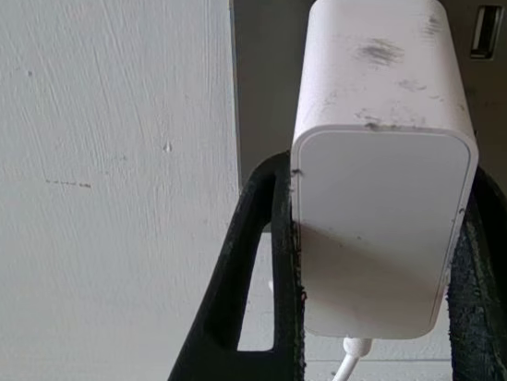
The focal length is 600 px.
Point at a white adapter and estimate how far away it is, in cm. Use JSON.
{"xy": [383, 143], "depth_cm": 10.0}
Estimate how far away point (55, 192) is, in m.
0.181
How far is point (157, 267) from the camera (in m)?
0.199
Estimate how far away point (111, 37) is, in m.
0.153
